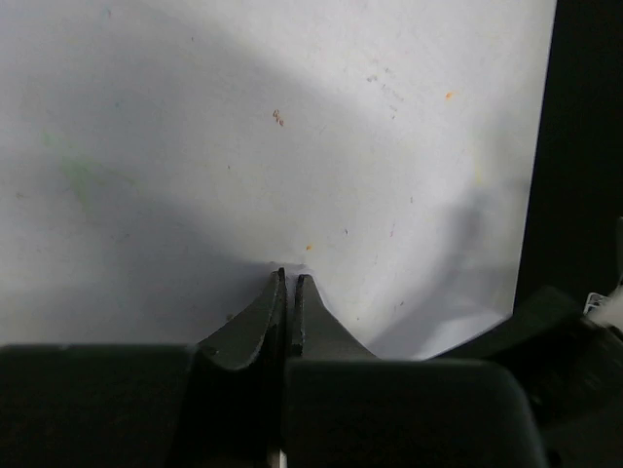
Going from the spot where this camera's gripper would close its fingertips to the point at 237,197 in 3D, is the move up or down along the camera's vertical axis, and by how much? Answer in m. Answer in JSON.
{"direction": "up", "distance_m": 0.031}

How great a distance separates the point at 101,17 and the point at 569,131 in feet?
0.975

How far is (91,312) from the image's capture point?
0.111m

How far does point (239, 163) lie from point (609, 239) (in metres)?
0.297

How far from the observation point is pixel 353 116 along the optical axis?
0.506 ft

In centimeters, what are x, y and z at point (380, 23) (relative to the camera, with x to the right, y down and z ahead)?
(2.7, -8.3, 14.7)

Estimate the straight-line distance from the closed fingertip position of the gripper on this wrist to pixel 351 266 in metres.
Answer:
0.046

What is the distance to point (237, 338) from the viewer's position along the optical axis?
3.28 inches

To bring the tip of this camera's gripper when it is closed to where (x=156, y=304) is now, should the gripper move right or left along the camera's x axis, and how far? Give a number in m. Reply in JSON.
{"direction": "left", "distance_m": 0.044}

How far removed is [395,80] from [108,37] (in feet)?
0.375

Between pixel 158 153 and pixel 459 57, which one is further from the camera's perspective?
pixel 459 57

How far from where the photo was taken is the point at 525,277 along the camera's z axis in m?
0.364

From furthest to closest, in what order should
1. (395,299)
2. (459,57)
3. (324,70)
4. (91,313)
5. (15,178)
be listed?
(395,299), (459,57), (324,70), (91,313), (15,178)

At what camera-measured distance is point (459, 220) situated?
0.817 ft

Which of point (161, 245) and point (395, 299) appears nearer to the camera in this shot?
point (161, 245)

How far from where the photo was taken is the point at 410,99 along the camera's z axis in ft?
0.574

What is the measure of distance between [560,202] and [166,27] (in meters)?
0.312

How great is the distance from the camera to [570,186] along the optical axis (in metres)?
0.288

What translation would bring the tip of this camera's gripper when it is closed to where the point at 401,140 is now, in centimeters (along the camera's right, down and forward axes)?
(4.9, -6.3, 3.1)

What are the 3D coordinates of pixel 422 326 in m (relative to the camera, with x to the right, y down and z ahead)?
(0.079, 0.062, 0.265)

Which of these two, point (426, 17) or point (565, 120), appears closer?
point (426, 17)

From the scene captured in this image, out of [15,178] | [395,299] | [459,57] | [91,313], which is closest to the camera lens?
[15,178]

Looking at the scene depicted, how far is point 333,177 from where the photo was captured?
0.158 meters

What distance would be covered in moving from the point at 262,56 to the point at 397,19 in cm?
6.8

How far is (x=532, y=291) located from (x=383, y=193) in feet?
0.863

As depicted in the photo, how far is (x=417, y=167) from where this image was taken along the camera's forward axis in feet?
0.642

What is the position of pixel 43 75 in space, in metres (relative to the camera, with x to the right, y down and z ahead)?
(-0.061, -0.036, 0.086)
